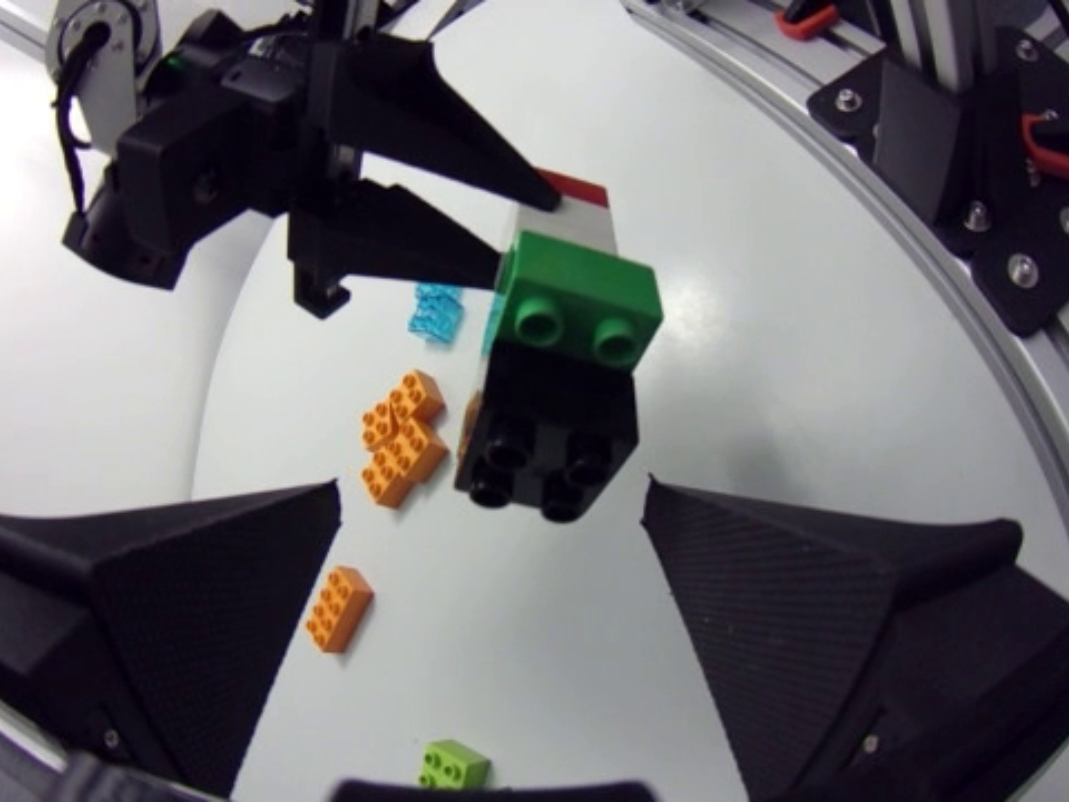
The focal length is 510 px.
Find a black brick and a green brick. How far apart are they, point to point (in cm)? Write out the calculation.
Black brick: pixel (551, 437), depth: about 9.7 cm
Green brick: pixel (580, 301), depth: about 9.6 cm
Gap in the image plane: about 2.7 cm
Depth gap = 9.7 - 9.6 = 0.1 cm
Total distance = sqrt(gap in the image plane^2 + depth gap^2) = sqrt(2.7^2 + 0.1^2) = 2.7 cm
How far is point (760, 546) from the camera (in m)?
0.064
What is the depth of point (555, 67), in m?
0.448
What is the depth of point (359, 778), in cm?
26.2
